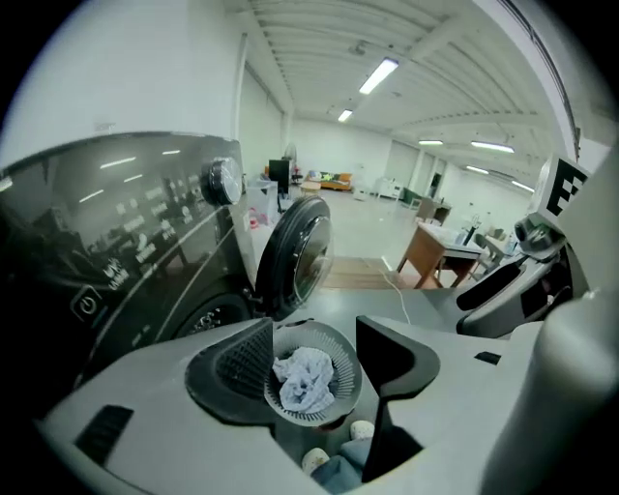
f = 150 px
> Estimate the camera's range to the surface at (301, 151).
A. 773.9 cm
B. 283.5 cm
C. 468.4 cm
C.
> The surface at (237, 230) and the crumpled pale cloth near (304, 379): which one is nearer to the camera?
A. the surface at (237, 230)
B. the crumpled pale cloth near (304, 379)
A.
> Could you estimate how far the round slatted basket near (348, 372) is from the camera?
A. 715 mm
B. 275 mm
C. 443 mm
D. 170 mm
C.
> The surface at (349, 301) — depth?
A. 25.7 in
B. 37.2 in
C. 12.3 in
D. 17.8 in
B.
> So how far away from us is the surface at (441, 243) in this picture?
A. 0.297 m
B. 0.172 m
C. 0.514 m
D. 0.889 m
D.
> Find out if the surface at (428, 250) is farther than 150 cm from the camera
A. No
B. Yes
A.
